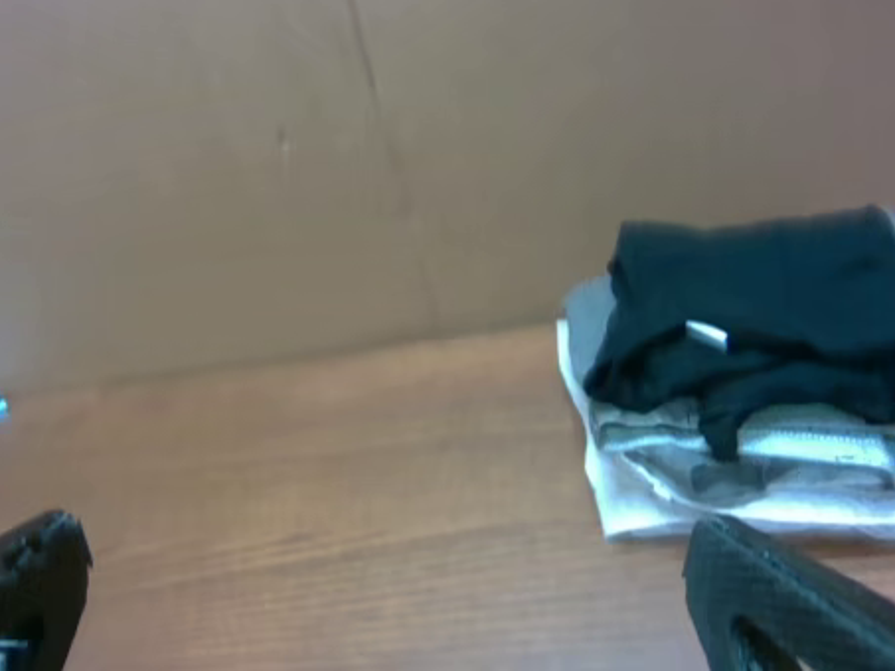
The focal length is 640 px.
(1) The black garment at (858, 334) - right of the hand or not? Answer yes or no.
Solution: yes
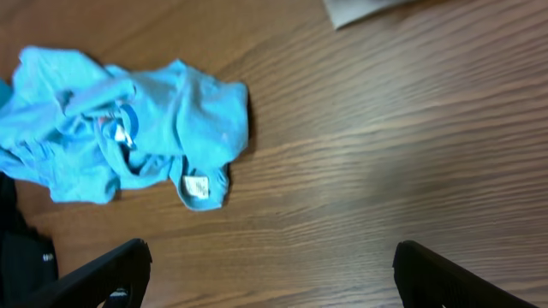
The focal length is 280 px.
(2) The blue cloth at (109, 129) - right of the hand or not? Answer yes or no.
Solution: no
